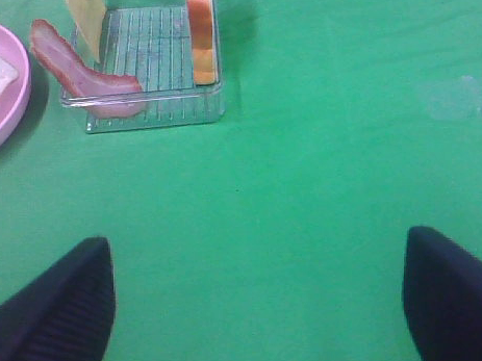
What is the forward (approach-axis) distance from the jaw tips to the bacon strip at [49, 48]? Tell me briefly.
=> Looks like 31 cm.
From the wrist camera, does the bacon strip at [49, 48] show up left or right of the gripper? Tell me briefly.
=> Left, judging by the image.
